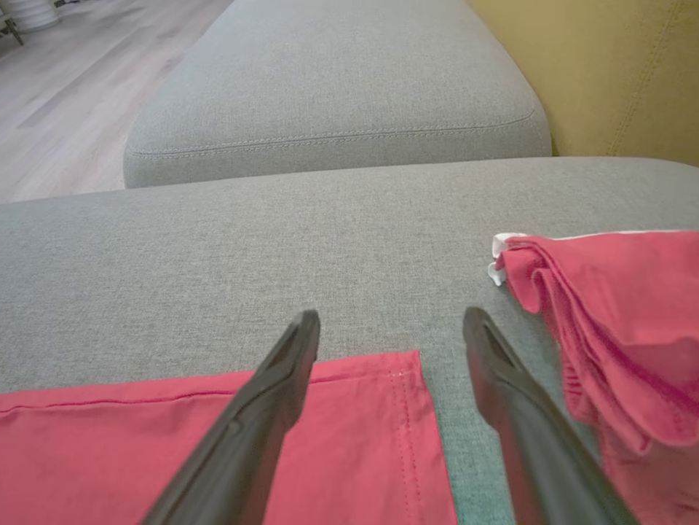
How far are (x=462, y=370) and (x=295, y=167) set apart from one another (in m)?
0.340

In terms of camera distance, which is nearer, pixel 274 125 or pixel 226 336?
pixel 226 336

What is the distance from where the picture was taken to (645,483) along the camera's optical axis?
0.100 m

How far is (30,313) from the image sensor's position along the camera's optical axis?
21.6 cm

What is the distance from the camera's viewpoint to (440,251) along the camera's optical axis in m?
0.217

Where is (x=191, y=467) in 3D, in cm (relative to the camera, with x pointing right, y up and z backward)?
(-2.7, -3.5, -6.1)

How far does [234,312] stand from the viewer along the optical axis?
198 mm

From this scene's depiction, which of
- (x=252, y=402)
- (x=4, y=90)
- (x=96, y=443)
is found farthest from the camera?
(x=4, y=90)

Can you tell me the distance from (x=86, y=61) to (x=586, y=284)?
2488 millimetres

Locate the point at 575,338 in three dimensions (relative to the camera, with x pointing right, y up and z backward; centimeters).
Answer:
(8.0, -2.7, -11.7)

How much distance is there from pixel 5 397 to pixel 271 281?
5.34 inches

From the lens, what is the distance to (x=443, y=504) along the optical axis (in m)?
0.123

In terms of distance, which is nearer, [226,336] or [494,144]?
[226,336]

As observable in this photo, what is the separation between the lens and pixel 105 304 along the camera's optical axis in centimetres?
21.4

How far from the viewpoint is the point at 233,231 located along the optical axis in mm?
254

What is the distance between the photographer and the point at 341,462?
137mm

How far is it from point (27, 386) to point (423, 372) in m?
0.193

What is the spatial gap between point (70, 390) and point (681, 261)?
1.011 ft

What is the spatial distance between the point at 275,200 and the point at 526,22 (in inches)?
20.71

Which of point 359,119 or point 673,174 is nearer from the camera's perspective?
point 673,174

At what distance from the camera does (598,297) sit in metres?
0.119

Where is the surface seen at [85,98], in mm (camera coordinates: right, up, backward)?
(-1064, 662, -1575)

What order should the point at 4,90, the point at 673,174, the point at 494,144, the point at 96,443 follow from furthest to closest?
1. the point at 4,90
2. the point at 494,144
3. the point at 673,174
4. the point at 96,443
